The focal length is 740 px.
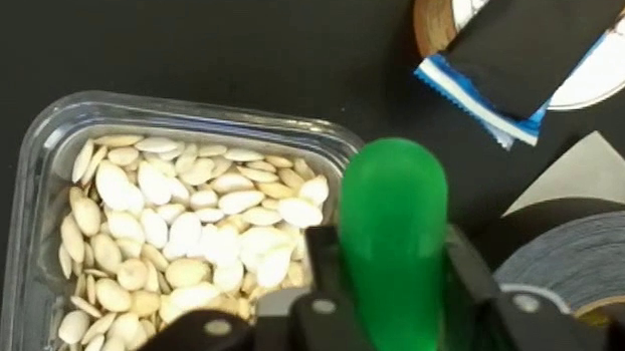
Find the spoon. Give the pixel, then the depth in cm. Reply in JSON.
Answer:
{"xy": [393, 190], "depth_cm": 14.8}

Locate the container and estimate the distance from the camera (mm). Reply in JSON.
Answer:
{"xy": [208, 113], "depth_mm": 289}

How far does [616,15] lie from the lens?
281 millimetres

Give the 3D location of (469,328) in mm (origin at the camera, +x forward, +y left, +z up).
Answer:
(139, -29, -29)

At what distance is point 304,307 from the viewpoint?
0.128m

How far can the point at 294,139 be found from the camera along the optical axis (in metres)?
0.304

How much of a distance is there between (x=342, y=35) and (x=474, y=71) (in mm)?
85

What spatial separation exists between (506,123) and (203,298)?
0.145 metres

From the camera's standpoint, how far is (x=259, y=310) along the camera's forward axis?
0.137 meters

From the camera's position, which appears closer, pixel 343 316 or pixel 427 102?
pixel 343 316

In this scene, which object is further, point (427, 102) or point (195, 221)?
point (427, 102)

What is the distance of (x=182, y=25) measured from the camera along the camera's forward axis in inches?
13.22

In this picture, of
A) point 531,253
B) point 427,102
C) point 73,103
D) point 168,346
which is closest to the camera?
point 168,346

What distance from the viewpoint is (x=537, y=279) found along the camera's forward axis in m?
0.324

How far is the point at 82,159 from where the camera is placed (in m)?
0.293

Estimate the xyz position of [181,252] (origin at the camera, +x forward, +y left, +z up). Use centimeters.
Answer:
(31.6, 5.7, -3.3)

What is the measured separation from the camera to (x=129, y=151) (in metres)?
0.299

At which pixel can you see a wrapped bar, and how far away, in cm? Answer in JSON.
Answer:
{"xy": [536, 29], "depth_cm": 28.0}

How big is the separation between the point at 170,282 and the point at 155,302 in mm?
11

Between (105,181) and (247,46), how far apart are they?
94 millimetres
